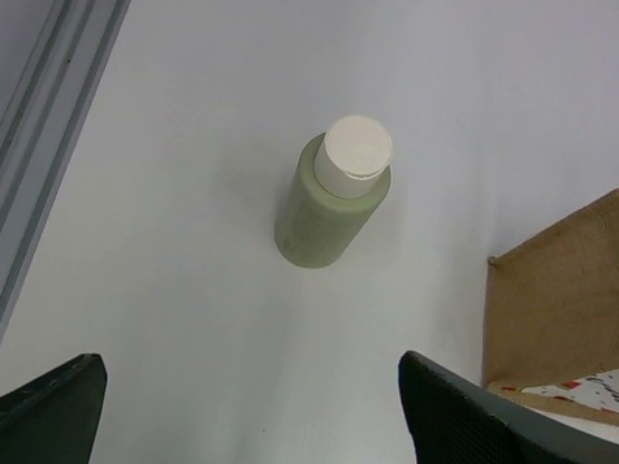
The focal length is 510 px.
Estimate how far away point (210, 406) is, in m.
0.43
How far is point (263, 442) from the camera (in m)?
0.43
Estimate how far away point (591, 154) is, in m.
0.55
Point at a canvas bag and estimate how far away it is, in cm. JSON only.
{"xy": [568, 308], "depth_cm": 38.2}
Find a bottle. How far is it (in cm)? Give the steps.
Position in the image: (340, 185)
Edges: (294, 176), (377, 207)
Apparent span = √((377 − 294)² + (207 − 176)²) = 89 px
Physical span ≈ 6.4 cm
Depth = focal length × physical span ÷ apparent span = 510 × 6.4 ÷ 89 = 36.7 cm
